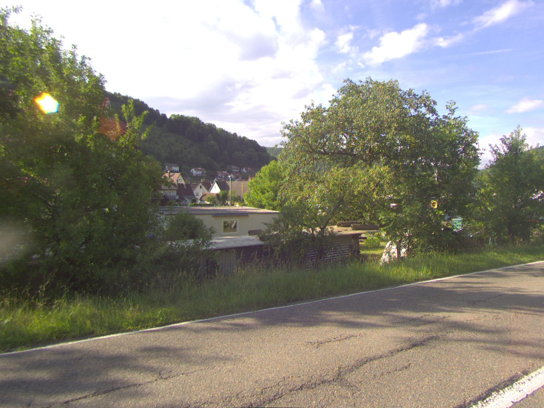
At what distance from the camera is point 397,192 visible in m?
11.8

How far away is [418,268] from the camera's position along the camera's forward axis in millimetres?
7605

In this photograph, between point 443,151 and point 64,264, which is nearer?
point 64,264

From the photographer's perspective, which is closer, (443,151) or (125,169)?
(125,169)

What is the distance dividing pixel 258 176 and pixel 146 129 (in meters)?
40.3

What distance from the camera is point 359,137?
37.1 ft

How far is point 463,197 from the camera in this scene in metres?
11.2

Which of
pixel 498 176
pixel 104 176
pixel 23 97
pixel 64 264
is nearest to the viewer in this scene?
pixel 64 264

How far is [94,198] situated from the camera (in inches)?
220

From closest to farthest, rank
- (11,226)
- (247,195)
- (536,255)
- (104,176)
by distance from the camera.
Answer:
1. (11,226)
2. (104,176)
3. (536,255)
4. (247,195)

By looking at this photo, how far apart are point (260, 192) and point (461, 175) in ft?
114

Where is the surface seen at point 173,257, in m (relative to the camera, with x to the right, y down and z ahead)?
(-2.08, 1.08, 7.05)

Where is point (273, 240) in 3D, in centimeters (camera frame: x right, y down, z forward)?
(3, 91, 867)

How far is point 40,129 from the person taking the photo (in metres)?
5.76

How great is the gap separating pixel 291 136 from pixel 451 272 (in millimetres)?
6682

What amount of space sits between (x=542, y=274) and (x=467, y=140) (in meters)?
5.40

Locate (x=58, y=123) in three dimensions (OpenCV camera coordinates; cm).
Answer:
(-364, -132, 571)

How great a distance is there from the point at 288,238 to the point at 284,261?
4.01 feet

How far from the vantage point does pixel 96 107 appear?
588 centimetres

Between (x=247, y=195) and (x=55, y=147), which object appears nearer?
(x=55, y=147)

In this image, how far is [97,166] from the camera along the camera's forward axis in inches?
239

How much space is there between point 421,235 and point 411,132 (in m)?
3.55

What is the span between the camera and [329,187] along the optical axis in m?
10.7
